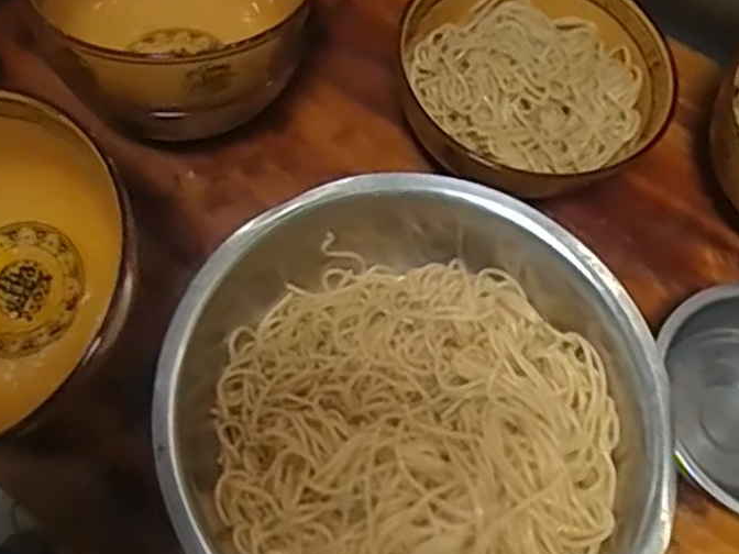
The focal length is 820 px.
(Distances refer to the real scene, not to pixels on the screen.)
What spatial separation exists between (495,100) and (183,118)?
0.23 m

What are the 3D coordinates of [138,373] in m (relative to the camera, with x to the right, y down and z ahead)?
(-0.161, 0.067, 0.564)

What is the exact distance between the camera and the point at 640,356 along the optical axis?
0.53 meters

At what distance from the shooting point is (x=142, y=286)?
600 mm

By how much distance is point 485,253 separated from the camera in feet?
2.01

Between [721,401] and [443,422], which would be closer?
[443,422]

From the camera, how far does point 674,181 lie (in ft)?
2.28

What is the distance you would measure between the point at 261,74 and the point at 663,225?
33.4cm

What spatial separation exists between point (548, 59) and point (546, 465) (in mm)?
299

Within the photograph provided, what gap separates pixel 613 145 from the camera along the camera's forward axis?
611 millimetres

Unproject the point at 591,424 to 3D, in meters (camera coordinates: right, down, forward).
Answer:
(0.138, 0.092, 0.538)

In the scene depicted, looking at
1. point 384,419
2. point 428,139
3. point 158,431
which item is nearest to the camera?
point 158,431

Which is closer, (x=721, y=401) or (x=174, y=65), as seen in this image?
(x=174, y=65)

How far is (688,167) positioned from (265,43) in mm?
375

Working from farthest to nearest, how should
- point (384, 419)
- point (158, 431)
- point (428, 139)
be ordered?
1. point (428, 139)
2. point (384, 419)
3. point (158, 431)

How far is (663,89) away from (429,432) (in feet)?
1.02

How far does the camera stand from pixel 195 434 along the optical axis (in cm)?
54.2

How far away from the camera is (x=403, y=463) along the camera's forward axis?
0.51 meters

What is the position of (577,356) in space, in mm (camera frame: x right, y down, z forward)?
(135, 52, 557)

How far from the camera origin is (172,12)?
2.022 ft

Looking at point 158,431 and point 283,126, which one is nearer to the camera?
point 158,431

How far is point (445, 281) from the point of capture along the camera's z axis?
22.39 inches

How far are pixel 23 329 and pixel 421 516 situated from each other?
0.862 feet
